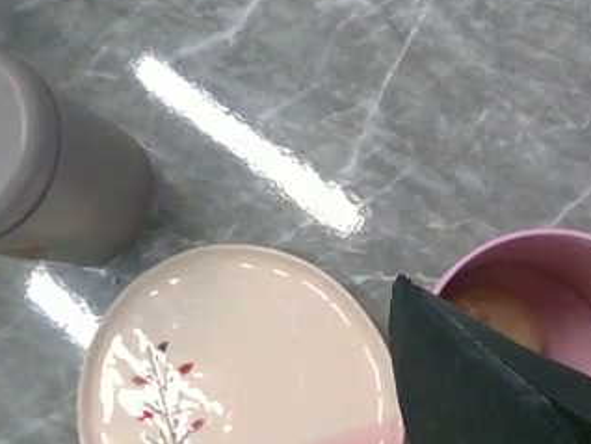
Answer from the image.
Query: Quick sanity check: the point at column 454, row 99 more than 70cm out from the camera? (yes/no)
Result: no
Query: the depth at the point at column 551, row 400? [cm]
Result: 9
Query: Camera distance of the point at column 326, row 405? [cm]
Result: 45
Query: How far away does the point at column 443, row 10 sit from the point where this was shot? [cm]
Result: 49
